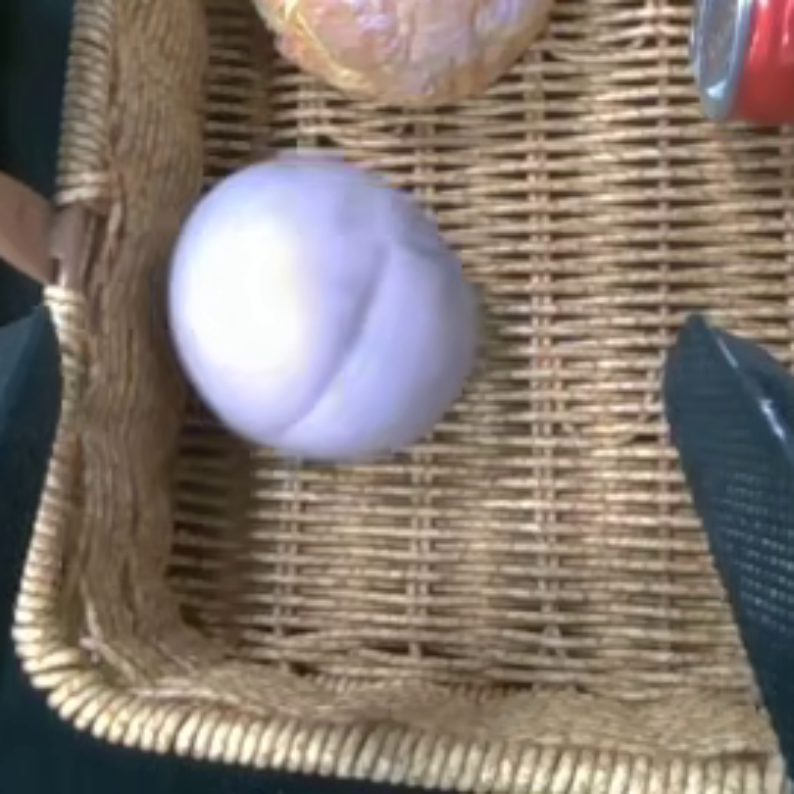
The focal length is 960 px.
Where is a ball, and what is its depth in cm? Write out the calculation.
Location: (319, 295)
Edge pixels: (177, 240), (464, 383)
Apparent size = √((464 - 177)² + (383 - 240)²) = 321 px
Real size ≈ 6.8 cm
Distance = focal length × real size / apparent size = 960 × 6.8 / 321 = 20.3 cm
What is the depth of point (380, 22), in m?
0.21
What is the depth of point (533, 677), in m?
0.22
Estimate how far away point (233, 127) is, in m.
0.25
